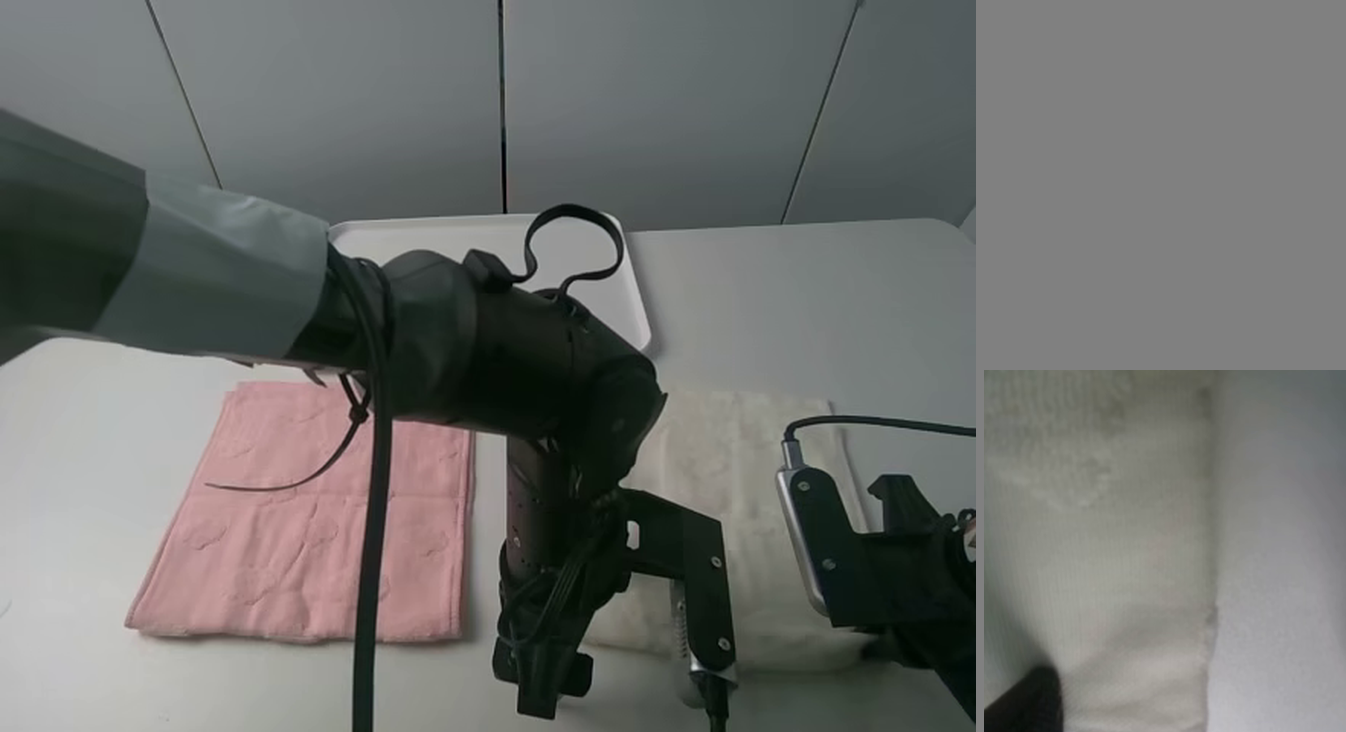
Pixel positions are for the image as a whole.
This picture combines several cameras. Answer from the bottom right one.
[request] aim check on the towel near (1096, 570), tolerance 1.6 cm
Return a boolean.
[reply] False
